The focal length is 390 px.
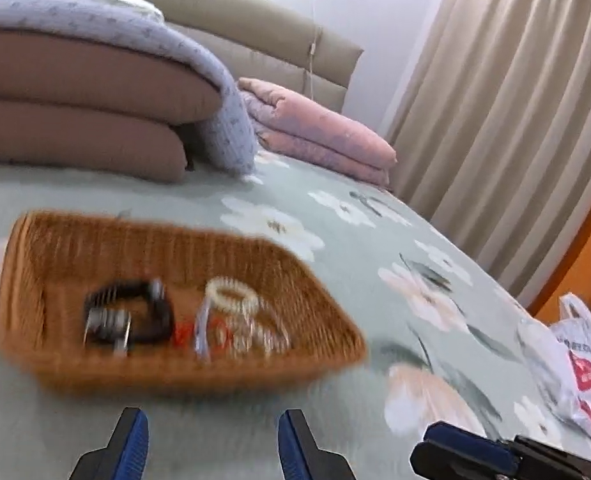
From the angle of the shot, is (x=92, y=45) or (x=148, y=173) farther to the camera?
(x=148, y=173)

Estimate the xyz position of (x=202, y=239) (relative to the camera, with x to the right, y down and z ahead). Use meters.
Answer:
(-0.092, -0.001, 0.387)

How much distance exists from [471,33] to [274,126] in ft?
4.793

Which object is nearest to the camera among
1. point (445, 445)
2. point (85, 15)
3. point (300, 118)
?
point (445, 445)

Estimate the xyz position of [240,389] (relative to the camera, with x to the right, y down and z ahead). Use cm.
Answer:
(-4.2, 11.8, 29.4)

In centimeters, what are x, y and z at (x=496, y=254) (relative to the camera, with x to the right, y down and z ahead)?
(98.1, 2.5, 174.1)

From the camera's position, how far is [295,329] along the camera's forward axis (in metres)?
0.378

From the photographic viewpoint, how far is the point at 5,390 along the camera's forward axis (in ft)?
0.635

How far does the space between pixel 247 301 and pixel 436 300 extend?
1.562 feet

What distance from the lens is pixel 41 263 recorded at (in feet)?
0.959

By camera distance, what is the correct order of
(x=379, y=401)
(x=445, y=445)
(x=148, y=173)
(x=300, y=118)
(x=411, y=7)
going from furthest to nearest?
(x=411, y=7) > (x=300, y=118) > (x=148, y=173) > (x=379, y=401) > (x=445, y=445)

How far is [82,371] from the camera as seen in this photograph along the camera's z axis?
0.177 m

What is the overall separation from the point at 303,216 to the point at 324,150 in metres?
0.705

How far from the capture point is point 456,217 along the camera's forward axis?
1.937 m

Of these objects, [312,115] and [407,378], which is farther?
[312,115]

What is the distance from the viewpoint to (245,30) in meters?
1.611

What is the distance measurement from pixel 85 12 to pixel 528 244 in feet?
5.975

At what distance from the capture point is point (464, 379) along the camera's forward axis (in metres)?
0.501

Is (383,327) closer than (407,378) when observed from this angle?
No

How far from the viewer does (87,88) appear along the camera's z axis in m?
0.513

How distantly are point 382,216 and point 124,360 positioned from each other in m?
1.054

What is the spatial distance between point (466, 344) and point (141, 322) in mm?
552

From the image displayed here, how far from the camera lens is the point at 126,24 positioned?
0.513 meters
